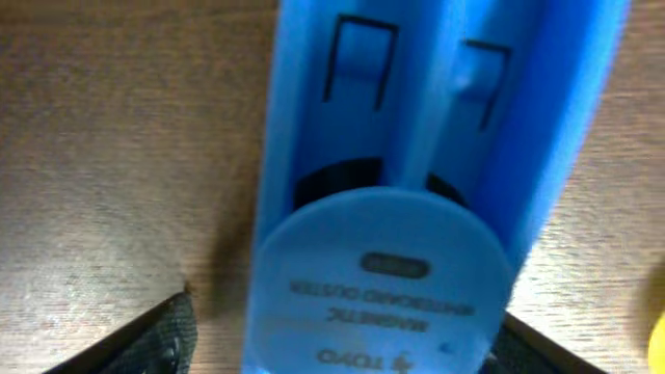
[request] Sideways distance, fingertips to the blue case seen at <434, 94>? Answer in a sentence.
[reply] The TCP must translate sideways to align with the blue case seen at <434, 94>, by 1.8 cm to the right.
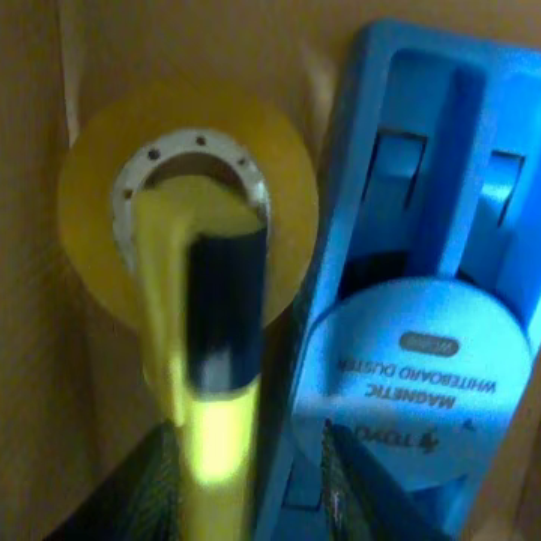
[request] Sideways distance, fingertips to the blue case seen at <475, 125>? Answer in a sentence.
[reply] The TCP must translate sideways to align with the blue case seen at <475, 125>, by 4.2 cm to the right.
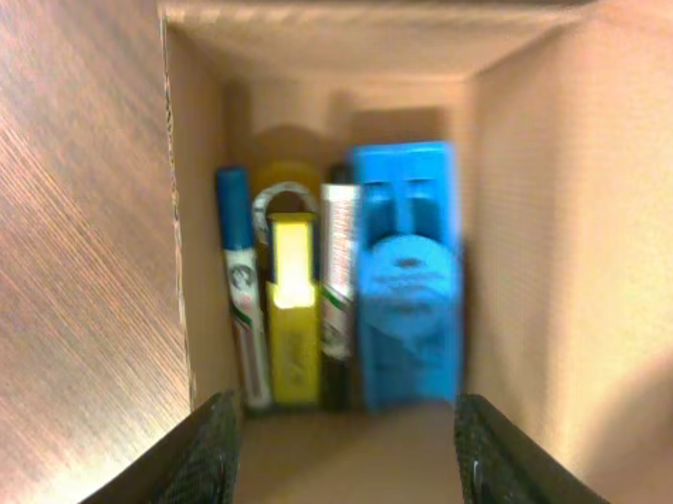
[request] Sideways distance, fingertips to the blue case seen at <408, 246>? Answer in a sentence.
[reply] The TCP must translate sideways to align with the blue case seen at <408, 246>, by 2.9 cm to the right.
